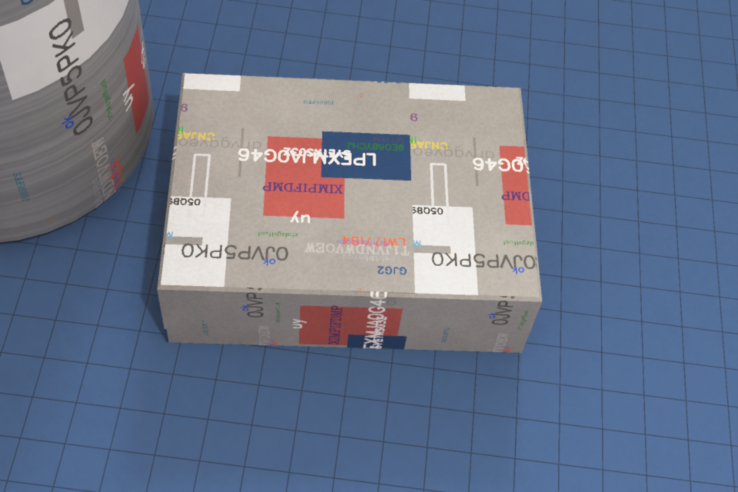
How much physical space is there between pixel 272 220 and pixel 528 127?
0.093 metres

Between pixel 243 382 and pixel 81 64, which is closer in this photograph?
pixel 81 64

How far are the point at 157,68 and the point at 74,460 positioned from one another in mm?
119

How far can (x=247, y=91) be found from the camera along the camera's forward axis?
0.922 feet

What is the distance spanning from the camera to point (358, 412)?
265 millimetres

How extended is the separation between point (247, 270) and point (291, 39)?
101mm

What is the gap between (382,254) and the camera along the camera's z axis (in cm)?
25.7

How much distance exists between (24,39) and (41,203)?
54 mm

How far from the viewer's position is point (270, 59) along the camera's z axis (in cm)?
32.3

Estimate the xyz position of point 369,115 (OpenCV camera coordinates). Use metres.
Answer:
(0.000, -0.033, 0.279)

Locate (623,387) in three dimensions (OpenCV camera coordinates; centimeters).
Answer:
(6.3, 3.5, 27.3)

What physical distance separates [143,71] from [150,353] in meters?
0.071

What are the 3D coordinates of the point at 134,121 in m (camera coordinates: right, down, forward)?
(-0.059, -0.032, 0.280)

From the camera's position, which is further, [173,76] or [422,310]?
[173,76]

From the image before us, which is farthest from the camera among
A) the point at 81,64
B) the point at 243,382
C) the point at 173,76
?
the point at 173,76

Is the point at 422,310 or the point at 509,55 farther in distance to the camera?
the point at 509,55

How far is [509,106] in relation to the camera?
284 millimetres

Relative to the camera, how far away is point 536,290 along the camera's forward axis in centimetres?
25.5

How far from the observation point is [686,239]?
0.299 metres

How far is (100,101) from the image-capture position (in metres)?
0.258

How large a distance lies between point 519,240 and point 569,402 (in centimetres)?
4.3

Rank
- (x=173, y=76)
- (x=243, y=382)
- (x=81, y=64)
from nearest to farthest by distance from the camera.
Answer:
(x=81, y=64) → (x=243, y=382) → (x=173, y=76)

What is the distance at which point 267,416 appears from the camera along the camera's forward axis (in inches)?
10.34
